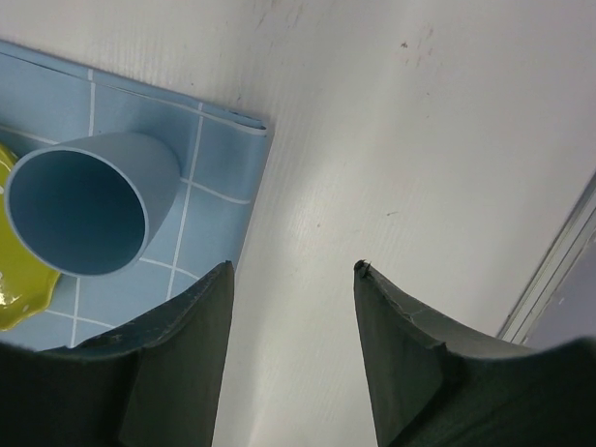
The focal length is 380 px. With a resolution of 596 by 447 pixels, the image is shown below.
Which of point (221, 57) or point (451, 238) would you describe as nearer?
point (221, 57)

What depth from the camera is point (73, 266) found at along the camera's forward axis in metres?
0.220

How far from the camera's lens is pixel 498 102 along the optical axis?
0.281m

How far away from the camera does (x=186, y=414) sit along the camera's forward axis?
0.083 m

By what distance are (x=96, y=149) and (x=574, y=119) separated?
1.087 feet

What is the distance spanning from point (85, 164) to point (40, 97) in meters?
0.081

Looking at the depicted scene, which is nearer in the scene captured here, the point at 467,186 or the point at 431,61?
the point at 431,61

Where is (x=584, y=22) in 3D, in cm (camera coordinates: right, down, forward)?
(19.9, -13.9, 26.0)

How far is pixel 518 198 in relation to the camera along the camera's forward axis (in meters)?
0.311

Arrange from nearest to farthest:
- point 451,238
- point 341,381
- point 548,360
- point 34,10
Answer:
point 548,360 → point 34,10 → point 451,238 → point 341,381

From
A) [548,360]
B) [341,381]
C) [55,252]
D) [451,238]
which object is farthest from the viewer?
[341,381]

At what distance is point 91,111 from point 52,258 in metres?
0.124

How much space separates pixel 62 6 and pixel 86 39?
24 millimetres

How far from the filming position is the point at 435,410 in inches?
2.48

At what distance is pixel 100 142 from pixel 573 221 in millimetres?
366

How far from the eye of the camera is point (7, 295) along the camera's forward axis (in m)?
0.336

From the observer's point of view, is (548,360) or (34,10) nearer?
(548,360)

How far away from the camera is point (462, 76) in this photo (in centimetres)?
27.5

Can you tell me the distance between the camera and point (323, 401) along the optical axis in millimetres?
401

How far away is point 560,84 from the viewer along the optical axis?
0.906 ft

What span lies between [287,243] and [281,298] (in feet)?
0.187

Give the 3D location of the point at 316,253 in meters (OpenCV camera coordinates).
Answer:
(0.017, 0.026, 0.332)

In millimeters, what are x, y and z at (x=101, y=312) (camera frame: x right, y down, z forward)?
(-186, 84, 355)
